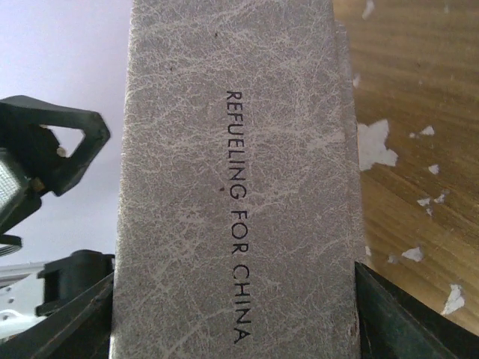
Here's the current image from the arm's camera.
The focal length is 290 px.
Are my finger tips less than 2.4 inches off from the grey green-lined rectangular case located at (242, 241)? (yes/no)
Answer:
yes
